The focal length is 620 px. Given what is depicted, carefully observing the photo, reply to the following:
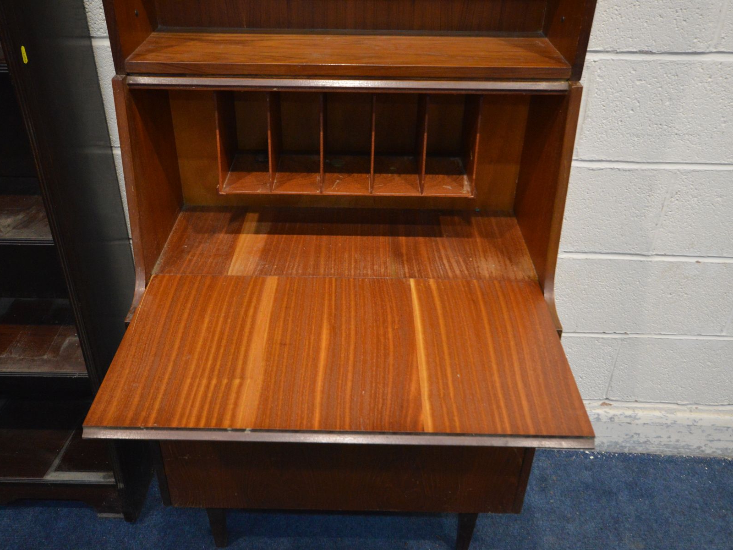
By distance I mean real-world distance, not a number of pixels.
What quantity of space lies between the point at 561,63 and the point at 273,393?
2.50 ft

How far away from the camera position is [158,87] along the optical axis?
43.3 inches

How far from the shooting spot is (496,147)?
137cm

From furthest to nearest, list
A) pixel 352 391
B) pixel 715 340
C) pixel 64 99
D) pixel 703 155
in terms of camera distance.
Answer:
pixel 715 340
pixel 703 155
pixel 64 99
pixel 352 391

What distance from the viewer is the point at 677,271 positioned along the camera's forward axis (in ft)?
5.70

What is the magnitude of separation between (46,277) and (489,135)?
129cm

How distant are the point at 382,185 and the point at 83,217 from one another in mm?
681

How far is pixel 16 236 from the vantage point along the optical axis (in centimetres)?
138

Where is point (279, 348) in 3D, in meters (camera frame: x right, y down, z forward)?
(-0.15, 0.13, 1.10)

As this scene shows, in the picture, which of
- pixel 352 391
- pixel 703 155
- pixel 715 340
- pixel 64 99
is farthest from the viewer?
pixel 715 340

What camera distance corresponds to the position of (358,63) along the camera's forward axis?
109cm

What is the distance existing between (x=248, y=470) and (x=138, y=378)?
0.36 meters

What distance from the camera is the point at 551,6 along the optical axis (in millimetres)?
1225

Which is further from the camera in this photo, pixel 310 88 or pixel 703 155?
pixel 703 155

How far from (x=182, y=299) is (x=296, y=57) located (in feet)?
1.64

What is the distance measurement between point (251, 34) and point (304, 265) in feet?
1.58

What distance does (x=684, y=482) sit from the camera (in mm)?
1941

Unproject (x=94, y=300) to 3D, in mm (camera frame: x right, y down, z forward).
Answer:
(-641, 60, 1454)

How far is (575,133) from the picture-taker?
1161 millimetres

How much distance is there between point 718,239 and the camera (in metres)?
1.68

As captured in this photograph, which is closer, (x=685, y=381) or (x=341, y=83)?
(x=341, y=83)

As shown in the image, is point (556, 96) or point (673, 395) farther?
point (673, 395)

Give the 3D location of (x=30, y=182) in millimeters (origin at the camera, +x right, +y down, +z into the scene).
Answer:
(-873, -241, 1596)
